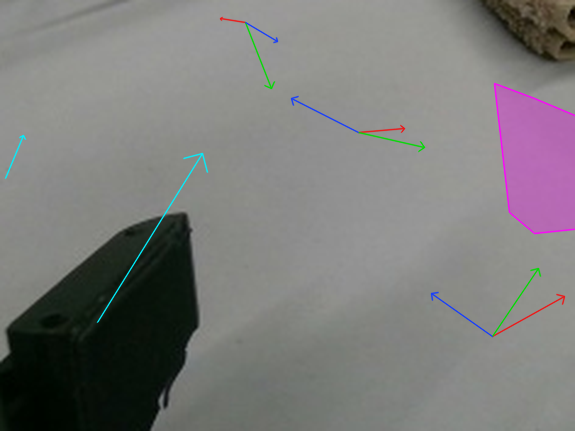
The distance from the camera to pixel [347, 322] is 13.1 centimeters.
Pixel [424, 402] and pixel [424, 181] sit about 6.4 centimeters from each other.
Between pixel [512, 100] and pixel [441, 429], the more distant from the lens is pixel [512, 100].
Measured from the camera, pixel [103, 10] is 19.6 centimeters away.
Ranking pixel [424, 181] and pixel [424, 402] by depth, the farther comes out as pixel [424, 181].
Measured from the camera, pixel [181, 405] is 12.3 centimeters away.
